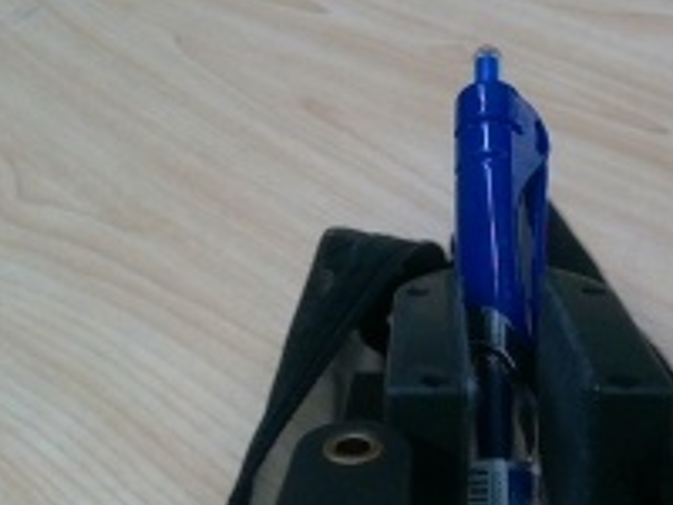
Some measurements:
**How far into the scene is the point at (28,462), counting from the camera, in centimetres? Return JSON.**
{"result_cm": 25.1}

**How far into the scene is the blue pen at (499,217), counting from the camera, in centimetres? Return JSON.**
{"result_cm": 11.0}

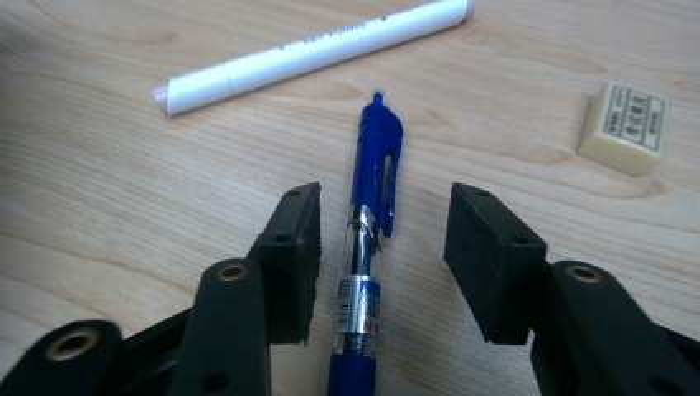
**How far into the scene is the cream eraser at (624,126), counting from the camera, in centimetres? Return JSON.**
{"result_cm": 12.6}

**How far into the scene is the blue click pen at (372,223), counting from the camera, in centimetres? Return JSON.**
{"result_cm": 10.8}

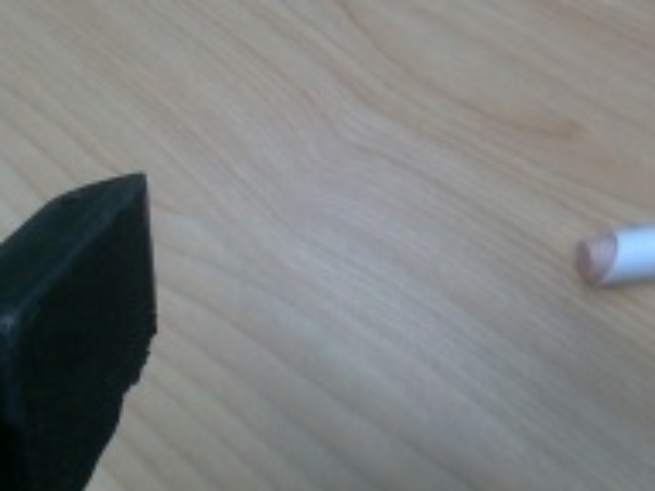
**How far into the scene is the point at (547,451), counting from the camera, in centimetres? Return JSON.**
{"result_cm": 16.3}

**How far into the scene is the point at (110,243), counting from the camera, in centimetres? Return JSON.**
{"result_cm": 8.6}

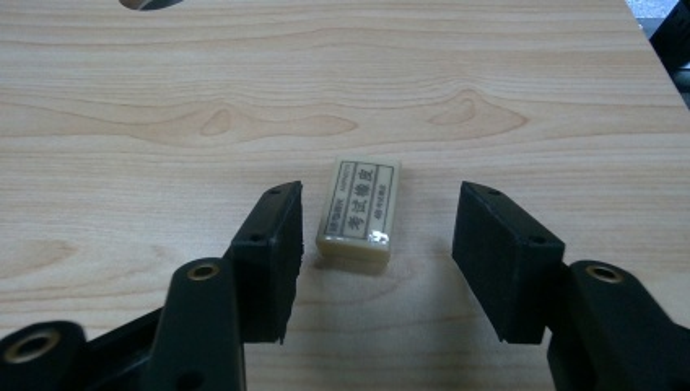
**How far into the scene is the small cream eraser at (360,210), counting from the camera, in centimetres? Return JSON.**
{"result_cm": 10.8}

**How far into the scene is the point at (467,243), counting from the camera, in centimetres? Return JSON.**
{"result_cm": 8.9}

